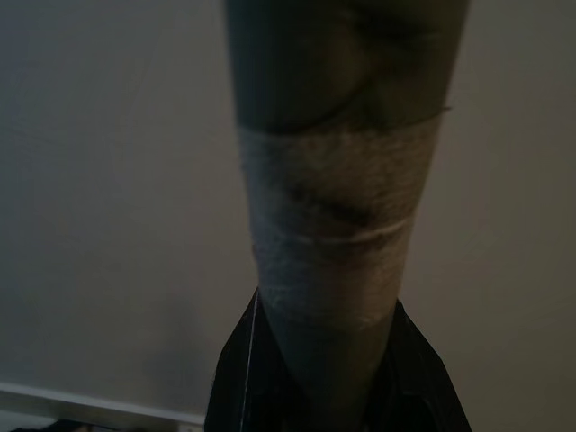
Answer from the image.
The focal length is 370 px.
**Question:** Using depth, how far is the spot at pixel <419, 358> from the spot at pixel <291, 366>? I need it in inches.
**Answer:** 1.0 in

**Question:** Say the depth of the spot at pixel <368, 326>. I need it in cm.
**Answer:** 6.6 cm

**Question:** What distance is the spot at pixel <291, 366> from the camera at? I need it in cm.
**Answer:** 6.7 cm

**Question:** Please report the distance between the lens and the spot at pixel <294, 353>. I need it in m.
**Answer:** 0.066 m

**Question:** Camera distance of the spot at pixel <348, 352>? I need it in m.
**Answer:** 0.066 m

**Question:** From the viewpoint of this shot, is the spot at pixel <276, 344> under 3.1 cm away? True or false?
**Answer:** false

